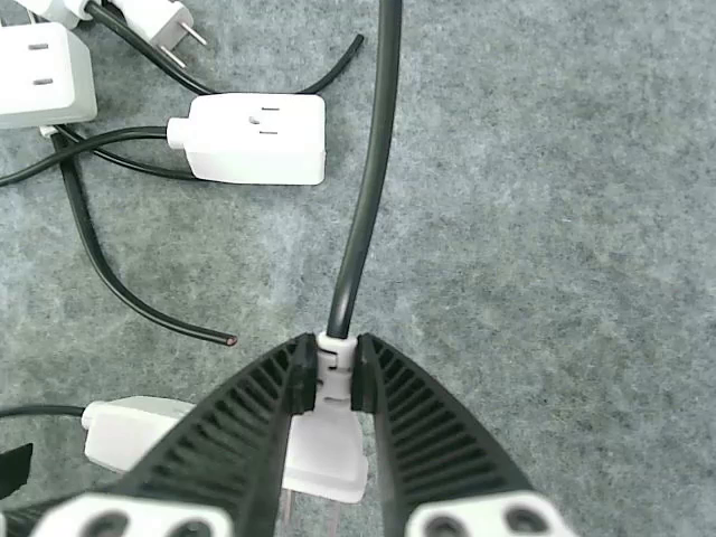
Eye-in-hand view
Can you tell how far the smooth white two-prong plug near [323, 453] is from the camera? Roughly is fine. Spell it out.
Twelve centimetres
If you stretched a string from the point at [586, 199] straight to the smooth white two-prong plug near [323, 453], how long would it be? Roughly is fine. Spell it out.
Fifteen centimetres
Who's closer to the camera, the point at [194, 446] or the point at [484, 103]?
The point at [194, 446]
Give an estimate of the distance between the point at [404, 410] and the point at [482, 310]. Roughly is fine. Spell it out.
Ten centimetres
The point at [299, 39] vs the point at [404, 410]: is the first one nearer the camera? Return a boolean.
False
